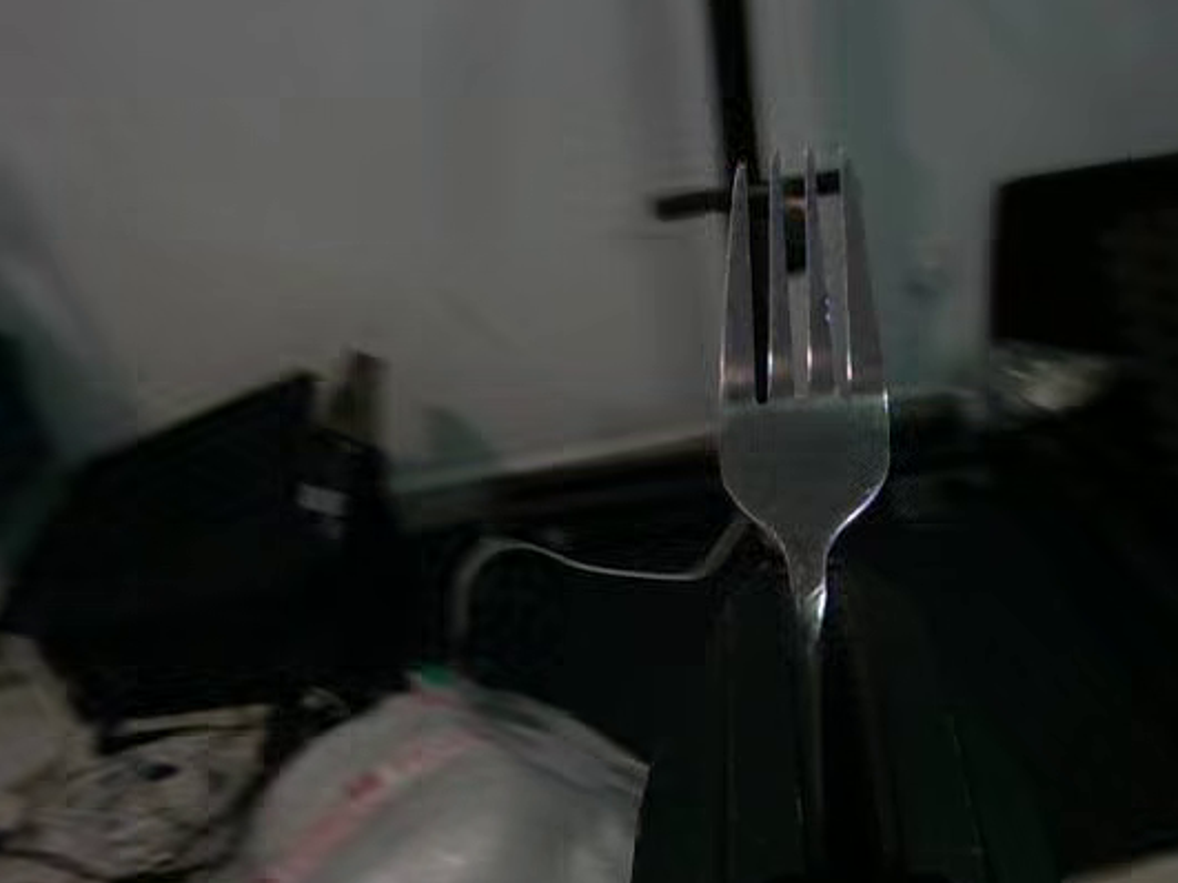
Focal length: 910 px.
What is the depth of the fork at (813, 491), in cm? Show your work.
True size ≈ 2.0 cm
Opposite edges: (728, 491), (877, 491)
Size in pixels = 877 - 728 = 149 px
Depth = focal length * true size / size in pixels = 910 * 2.0 / 149 = 12.2 cm
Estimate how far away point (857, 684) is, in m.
0.080
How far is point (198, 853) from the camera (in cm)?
105.8
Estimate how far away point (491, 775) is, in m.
0.744
